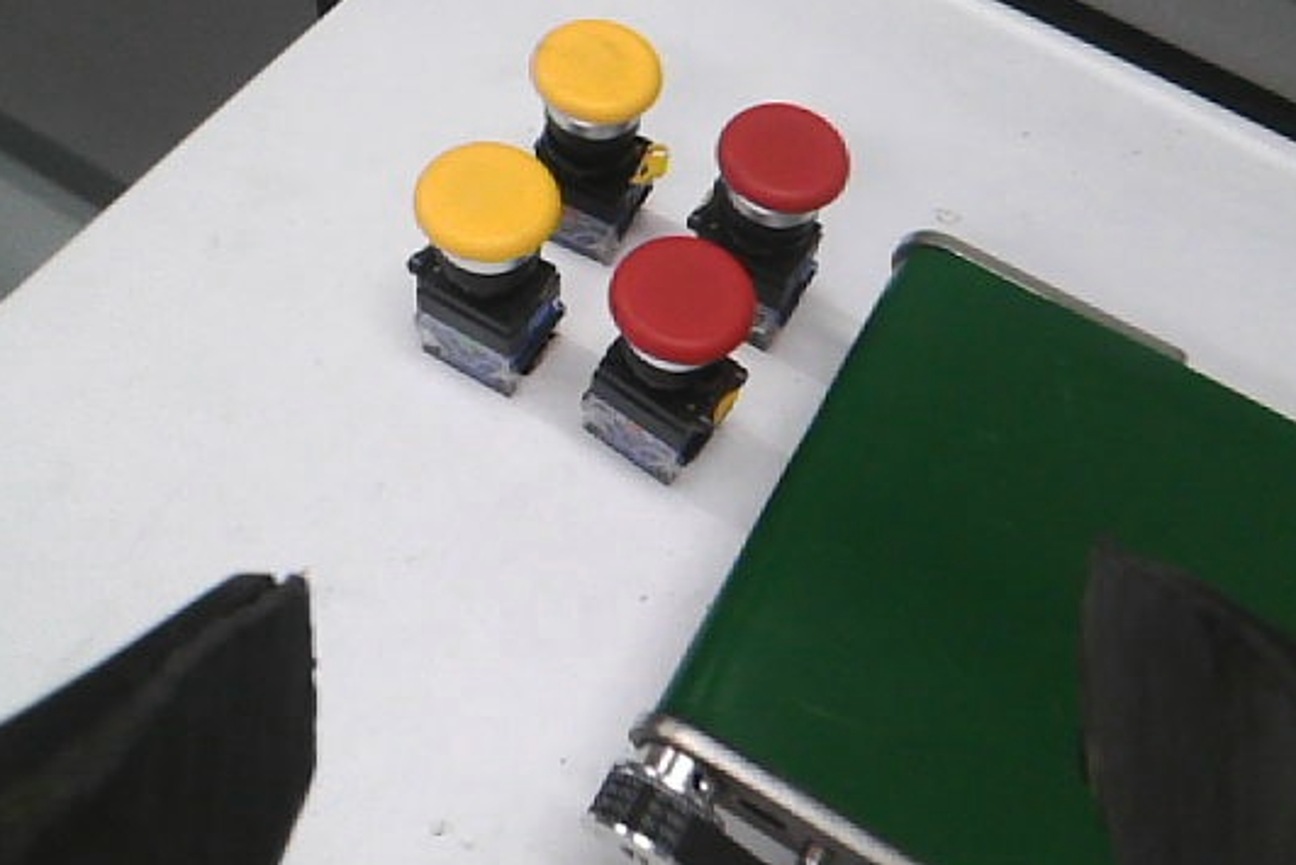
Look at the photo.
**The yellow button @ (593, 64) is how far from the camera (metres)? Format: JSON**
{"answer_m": 0.343}

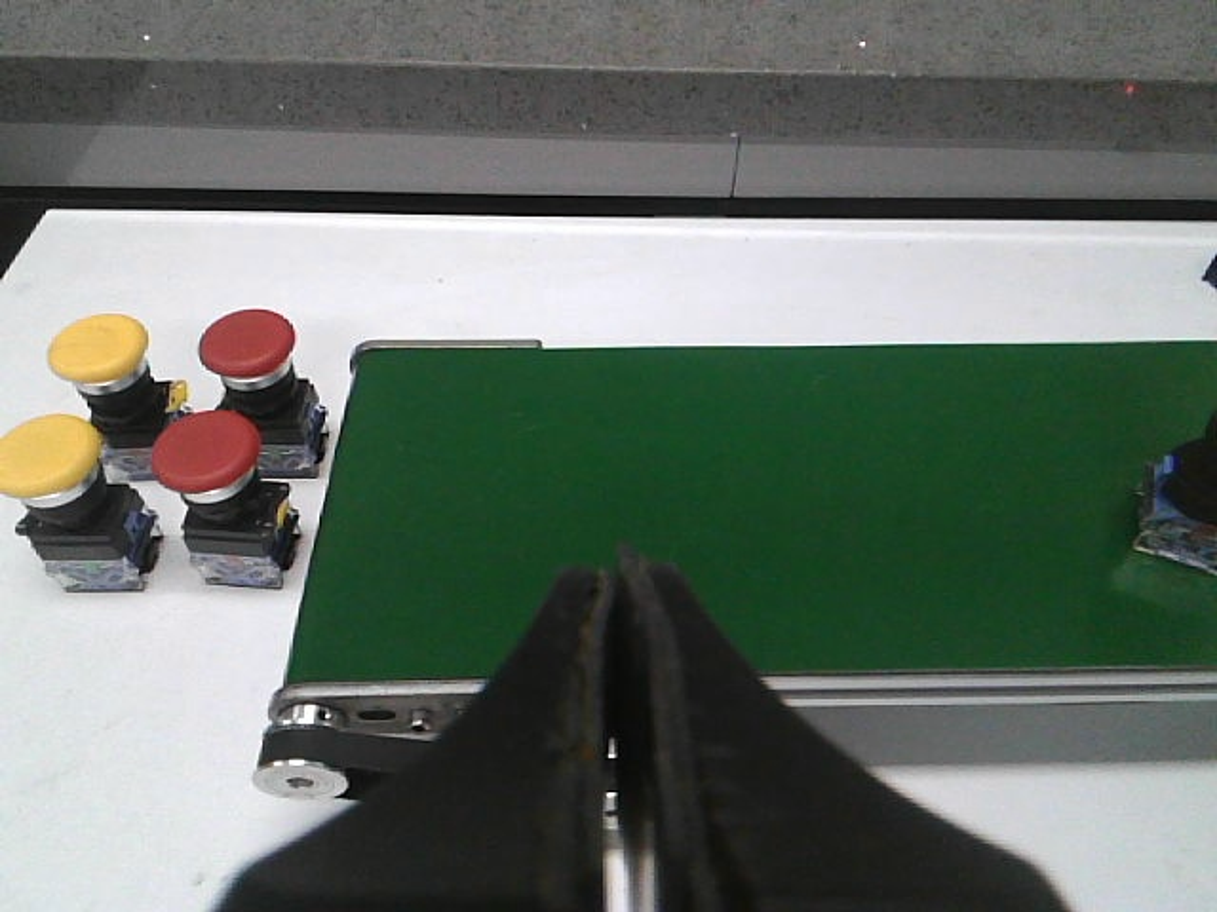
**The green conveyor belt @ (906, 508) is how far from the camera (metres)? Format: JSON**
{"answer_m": 0.338}

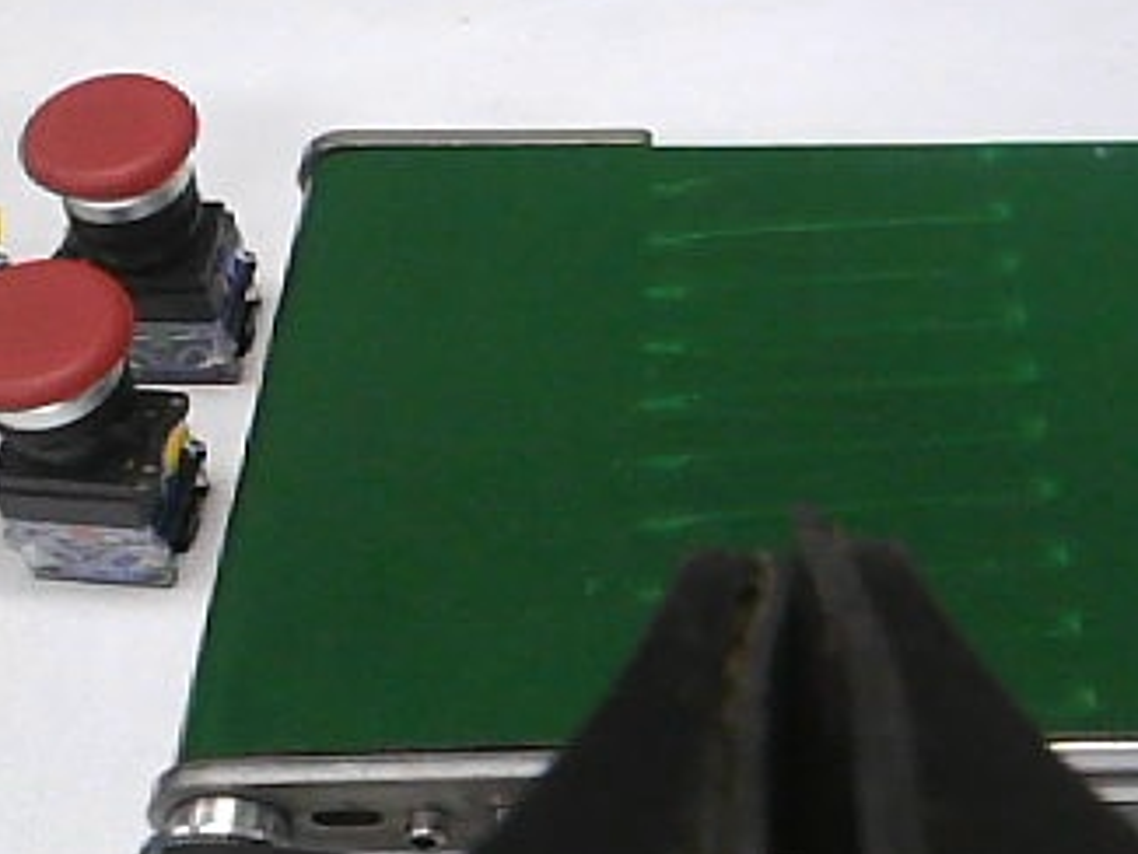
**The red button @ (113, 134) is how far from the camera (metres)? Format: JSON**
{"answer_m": 0.383}

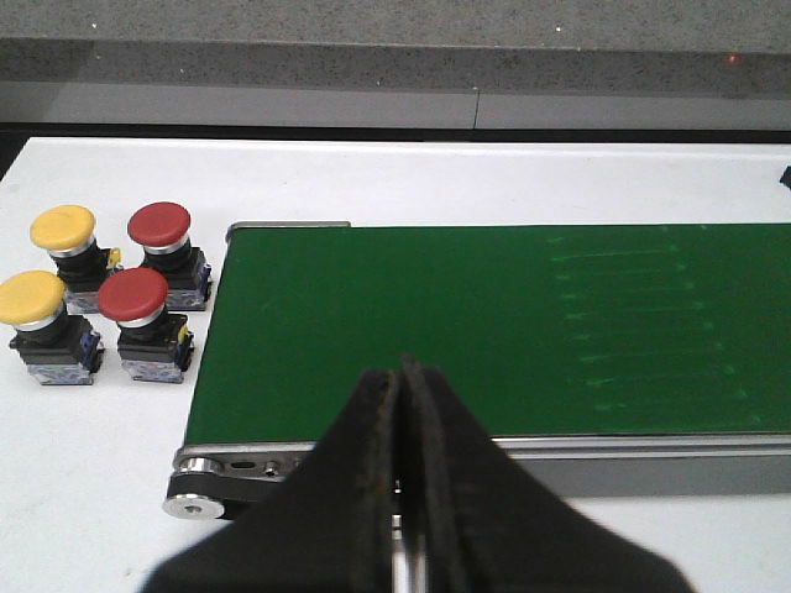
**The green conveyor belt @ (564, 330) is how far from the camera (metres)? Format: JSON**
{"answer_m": 0.339}

